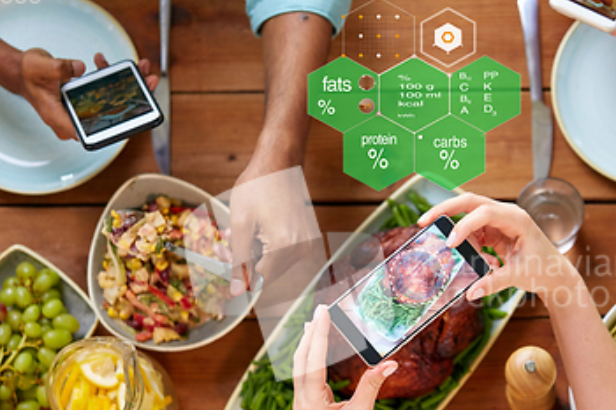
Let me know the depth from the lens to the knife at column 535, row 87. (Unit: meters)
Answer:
1.071
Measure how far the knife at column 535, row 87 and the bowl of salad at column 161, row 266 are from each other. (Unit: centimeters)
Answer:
50.6
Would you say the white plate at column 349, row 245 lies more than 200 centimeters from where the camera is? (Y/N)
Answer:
N
